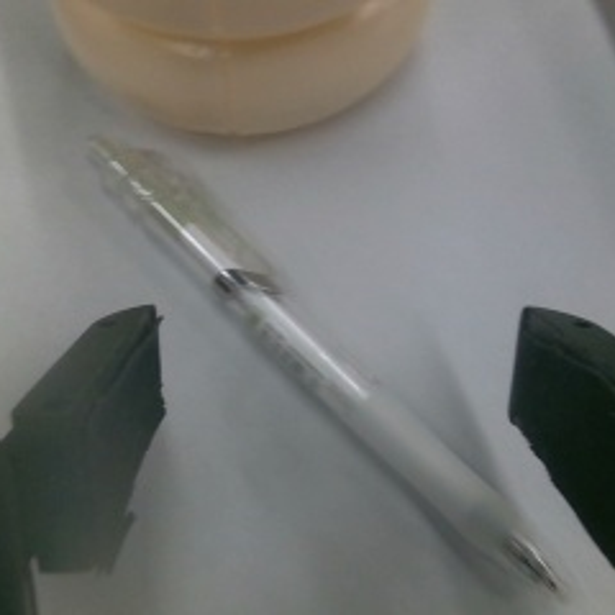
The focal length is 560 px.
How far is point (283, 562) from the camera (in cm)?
11.6
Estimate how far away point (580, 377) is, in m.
0.078
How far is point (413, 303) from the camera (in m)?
0.135
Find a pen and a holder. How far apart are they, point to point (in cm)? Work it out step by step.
Pen: pixel (308, 372), depth: about 12.9 cm
Holder: pixel (239, 65), depth: about 12.5 cm
Offset in the image plane: about 7.2 cm
Depth offset = 12.9 - 12.5 = 0.4 cm
Straight-line distance = sqrt(offset in the image plane^2 + depth offset^2) = sqrt(7.2^2 + 0.4^2) = 7.2 cm
